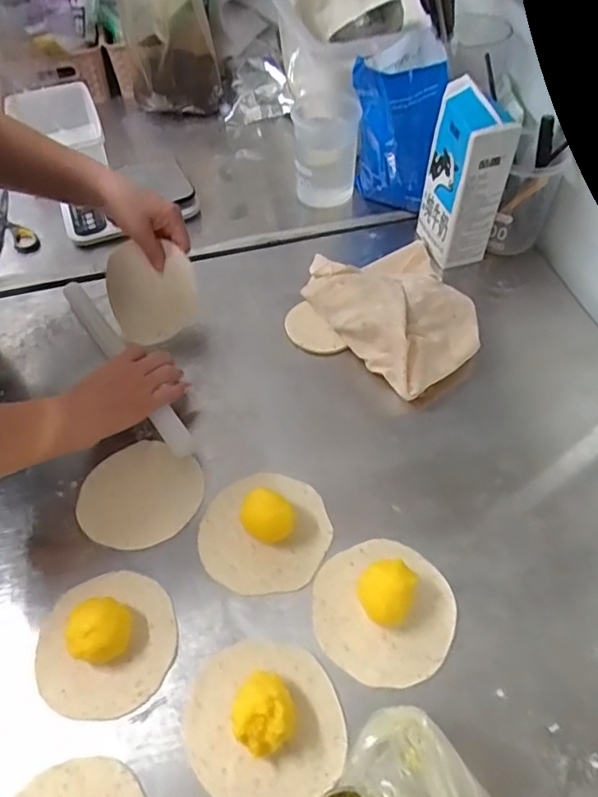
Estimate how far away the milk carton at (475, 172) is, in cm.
73.7
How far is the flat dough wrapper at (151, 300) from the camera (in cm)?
74.4
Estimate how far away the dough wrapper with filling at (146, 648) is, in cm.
50.7
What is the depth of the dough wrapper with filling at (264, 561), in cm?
56.0
